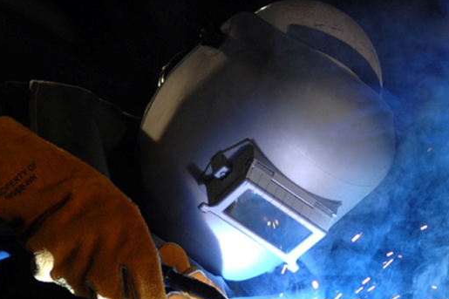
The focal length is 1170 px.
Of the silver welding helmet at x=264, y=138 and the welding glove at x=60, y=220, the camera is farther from the silver welding helmet.
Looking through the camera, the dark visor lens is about 1.39 meters away.
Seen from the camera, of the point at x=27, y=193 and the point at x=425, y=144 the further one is the point at x=425, y=144.
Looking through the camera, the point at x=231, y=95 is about 1.38 meters away.
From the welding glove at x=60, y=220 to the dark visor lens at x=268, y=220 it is 0.33 meters.
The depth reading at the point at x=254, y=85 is 1.38 meters.
